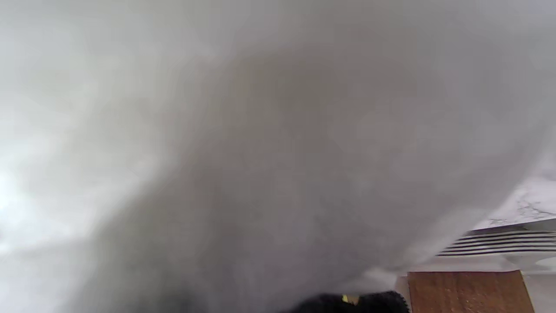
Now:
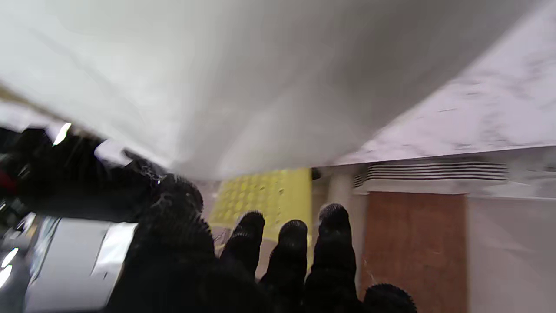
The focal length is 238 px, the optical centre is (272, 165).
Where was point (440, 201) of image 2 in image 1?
[493, 281]
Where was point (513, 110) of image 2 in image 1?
[546, 189]
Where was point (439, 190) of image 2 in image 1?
[488, 268]
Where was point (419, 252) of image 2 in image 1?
out of view
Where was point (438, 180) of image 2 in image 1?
[482, 255]
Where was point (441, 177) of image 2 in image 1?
[485, 252]
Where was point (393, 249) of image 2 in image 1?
out of view
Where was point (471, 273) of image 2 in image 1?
out of view
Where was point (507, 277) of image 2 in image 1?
out of view
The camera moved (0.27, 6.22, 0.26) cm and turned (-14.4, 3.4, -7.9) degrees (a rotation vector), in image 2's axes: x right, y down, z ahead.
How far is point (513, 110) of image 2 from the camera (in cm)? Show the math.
Same point in image 1: (546, 189)
Lens distortion: too large to triangulate
Depth ≈ 26.3 cm
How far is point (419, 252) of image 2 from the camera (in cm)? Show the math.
Same point in image 1: out of view, so can't triangulate
Depth ≈ 41.6 cm
